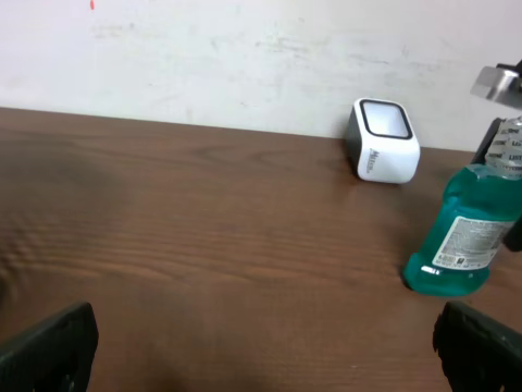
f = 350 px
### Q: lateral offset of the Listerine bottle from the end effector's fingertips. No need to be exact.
Right: 183 mm

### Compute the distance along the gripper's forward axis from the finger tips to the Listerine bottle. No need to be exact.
183 mm

